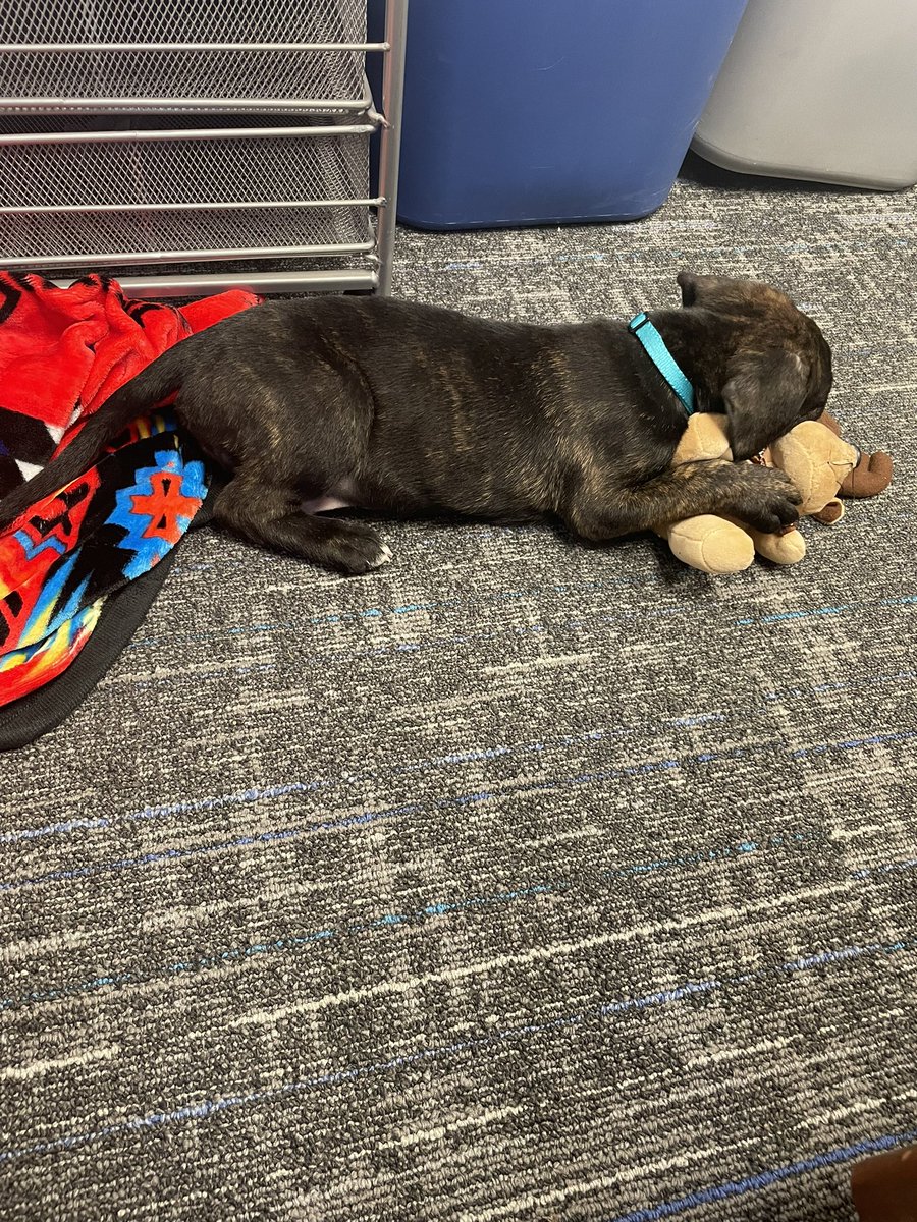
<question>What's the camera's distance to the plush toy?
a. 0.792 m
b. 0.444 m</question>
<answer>a.</answer>
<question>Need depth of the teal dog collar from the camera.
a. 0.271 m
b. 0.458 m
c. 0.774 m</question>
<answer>c.</answer>
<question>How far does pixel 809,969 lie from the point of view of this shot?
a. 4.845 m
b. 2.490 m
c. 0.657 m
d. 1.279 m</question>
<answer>c.</answer>
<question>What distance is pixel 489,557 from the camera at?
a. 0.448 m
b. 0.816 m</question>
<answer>b.</answer>
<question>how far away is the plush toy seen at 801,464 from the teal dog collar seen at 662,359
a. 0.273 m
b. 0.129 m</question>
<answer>b.</answer>
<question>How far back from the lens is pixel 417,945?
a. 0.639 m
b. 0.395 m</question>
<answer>a.</answer>
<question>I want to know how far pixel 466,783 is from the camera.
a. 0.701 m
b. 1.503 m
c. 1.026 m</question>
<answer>a.</answer>
